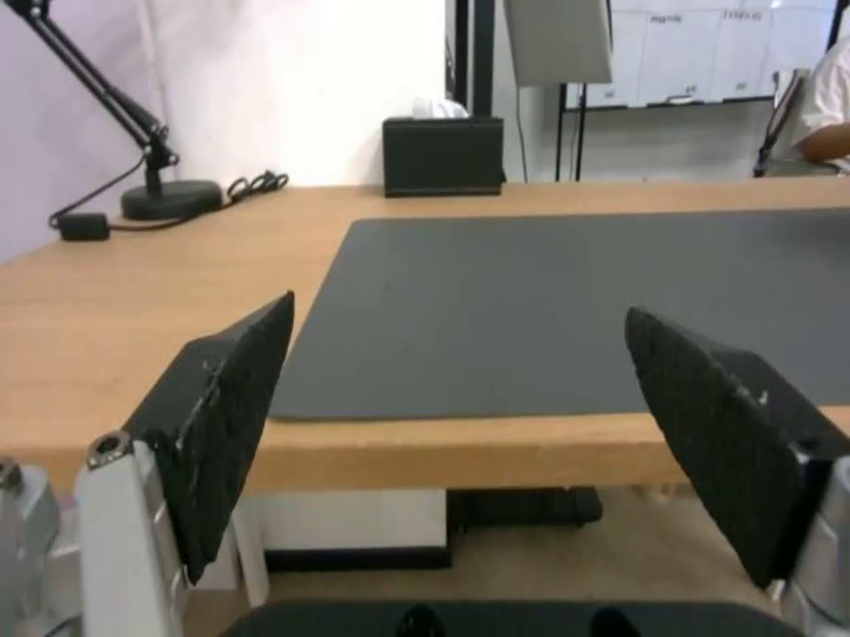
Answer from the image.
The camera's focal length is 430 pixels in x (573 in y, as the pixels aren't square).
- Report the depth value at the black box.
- 72.7 cm
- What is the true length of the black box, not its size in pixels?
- 19.9 cm
